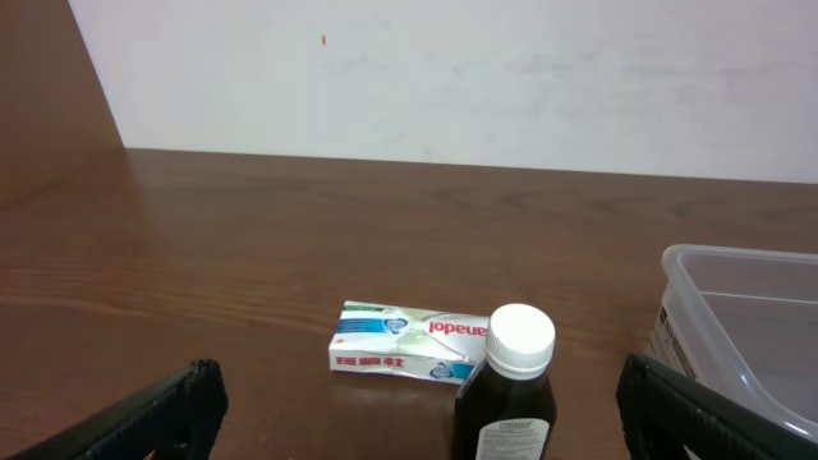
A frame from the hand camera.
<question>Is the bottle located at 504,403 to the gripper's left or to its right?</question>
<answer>Right</answer>
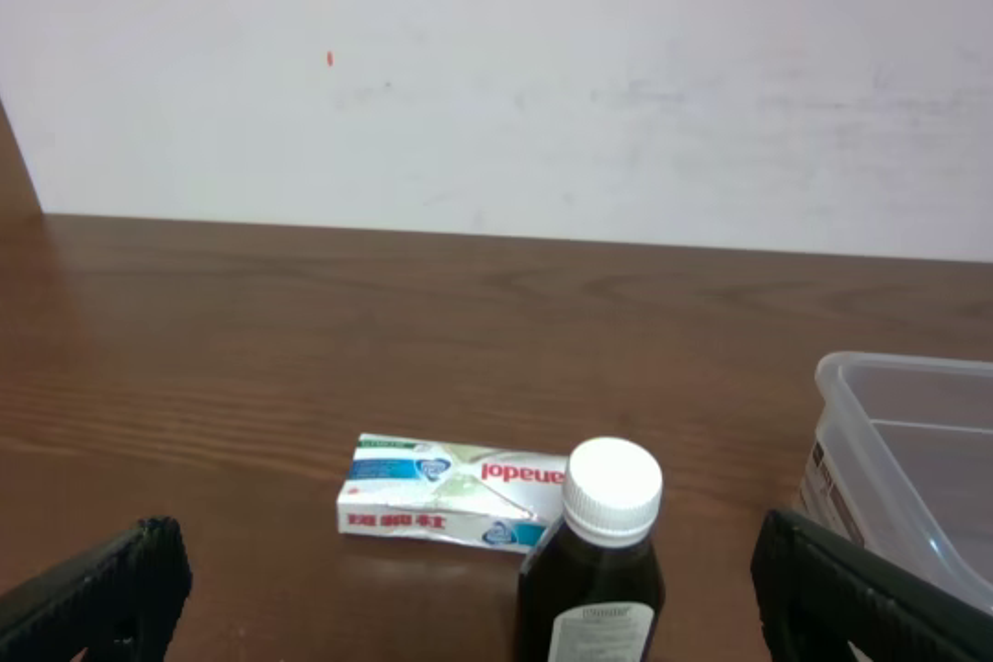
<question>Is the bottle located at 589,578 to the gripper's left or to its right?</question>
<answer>Right</answer>
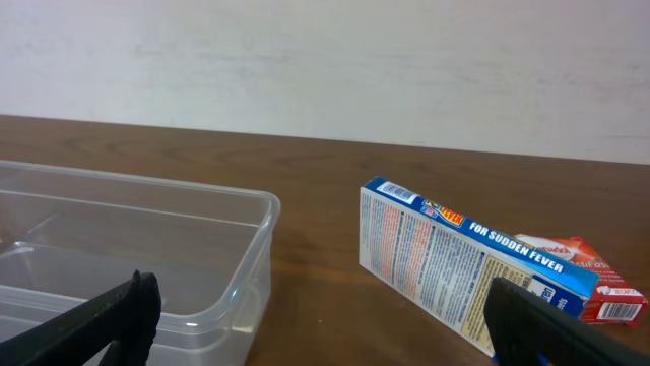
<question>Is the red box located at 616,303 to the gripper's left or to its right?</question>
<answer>Right</answer>
